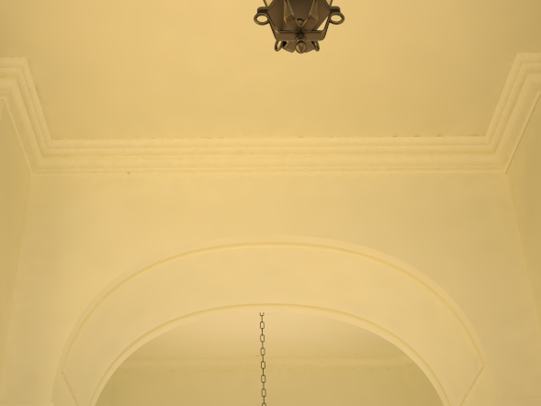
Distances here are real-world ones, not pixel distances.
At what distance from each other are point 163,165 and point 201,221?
70 cm

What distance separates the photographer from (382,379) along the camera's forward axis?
37.1 ft

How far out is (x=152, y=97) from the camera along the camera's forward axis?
7.26 metres

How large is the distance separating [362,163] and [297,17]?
4.11m

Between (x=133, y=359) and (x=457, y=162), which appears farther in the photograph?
(x=133, y=359)

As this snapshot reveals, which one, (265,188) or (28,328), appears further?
(265,188)

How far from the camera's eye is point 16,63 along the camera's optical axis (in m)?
6.82

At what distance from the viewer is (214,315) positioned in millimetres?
8320

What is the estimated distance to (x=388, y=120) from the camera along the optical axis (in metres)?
7.58

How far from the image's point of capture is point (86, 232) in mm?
7249

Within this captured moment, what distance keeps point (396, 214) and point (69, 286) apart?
3.01 m

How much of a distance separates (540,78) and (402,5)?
4.45ft

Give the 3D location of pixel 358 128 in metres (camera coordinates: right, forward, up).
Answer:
(0.81, 7.65, 0.68)

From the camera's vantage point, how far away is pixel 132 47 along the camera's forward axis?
22.3 feet

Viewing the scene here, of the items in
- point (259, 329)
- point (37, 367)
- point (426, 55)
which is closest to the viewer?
point (37, 367)

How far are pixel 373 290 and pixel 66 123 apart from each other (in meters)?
3.26

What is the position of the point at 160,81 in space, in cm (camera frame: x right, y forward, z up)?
(-95, 711, 103)

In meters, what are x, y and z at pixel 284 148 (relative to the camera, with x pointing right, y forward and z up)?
(0.13, 7.70, 0.50)

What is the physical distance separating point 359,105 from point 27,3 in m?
2.92

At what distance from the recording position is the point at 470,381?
277 inches

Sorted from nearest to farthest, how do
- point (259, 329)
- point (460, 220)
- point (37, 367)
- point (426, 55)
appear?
1. point (37, 367)
2. point (426, 55)
3. point (460, 220)
4. point (259, 329)

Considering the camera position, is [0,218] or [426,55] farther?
[426,55]

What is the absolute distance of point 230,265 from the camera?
7.63 meters
